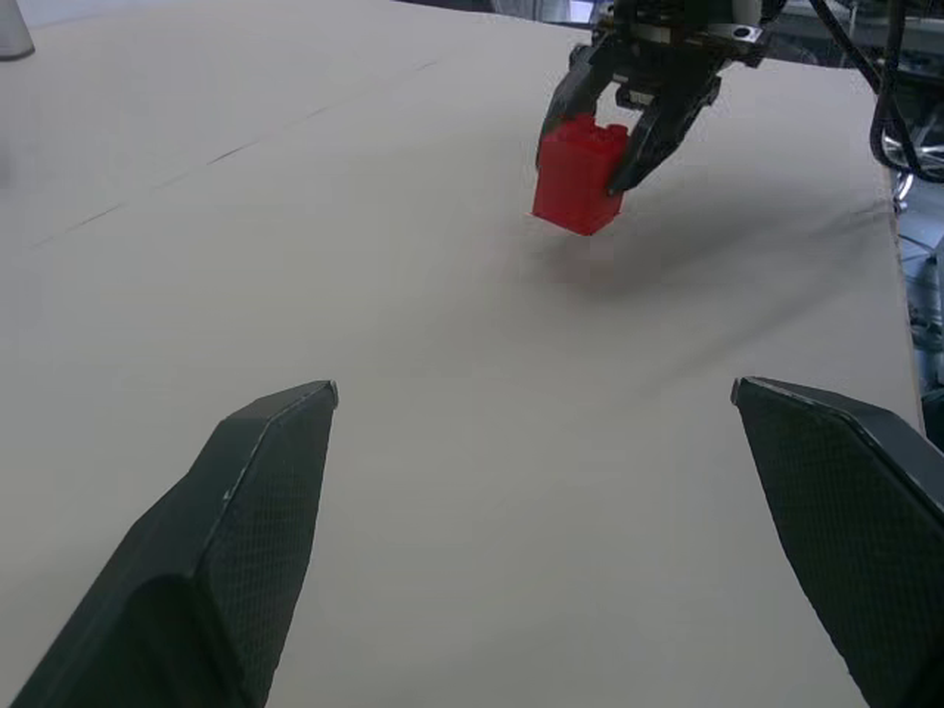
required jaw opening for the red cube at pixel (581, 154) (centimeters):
3
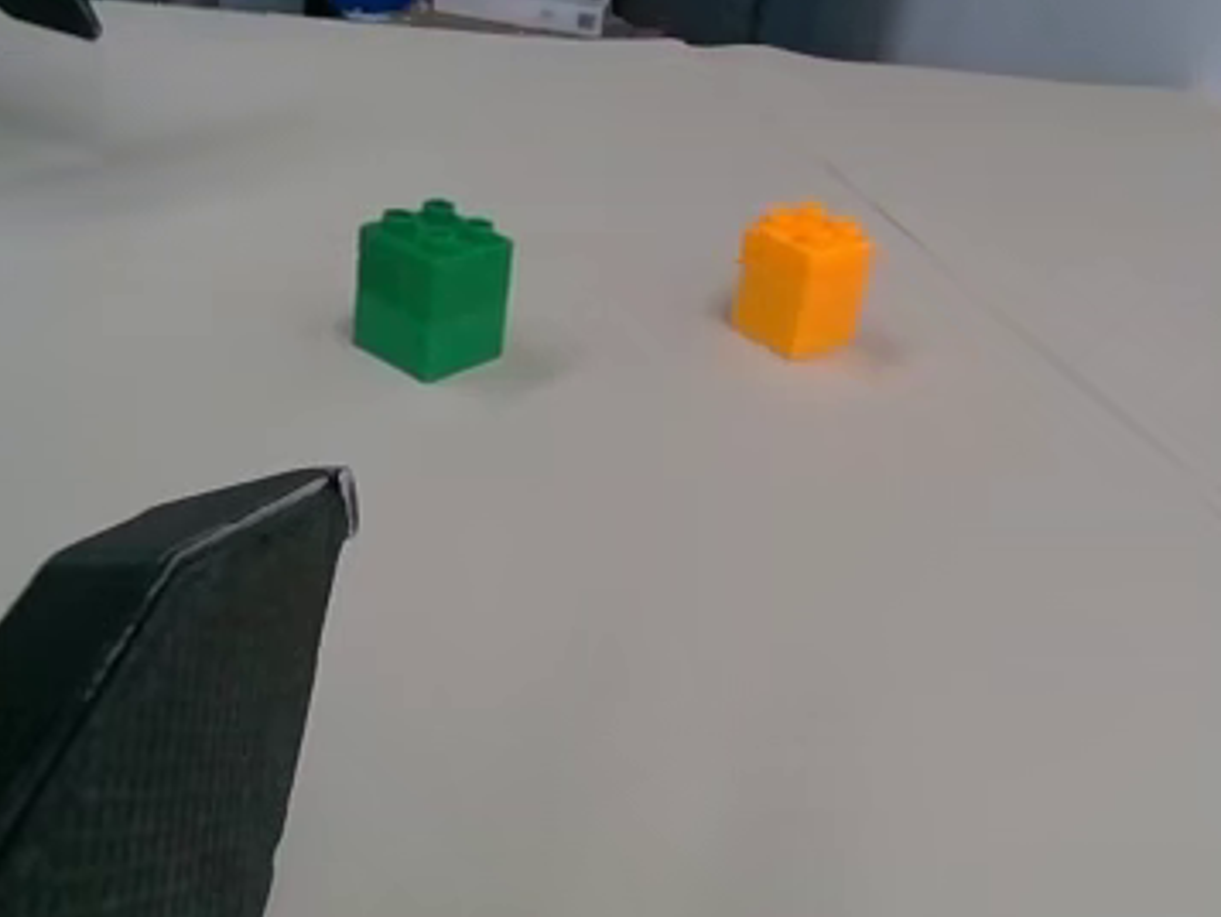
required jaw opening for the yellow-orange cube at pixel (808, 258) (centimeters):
4
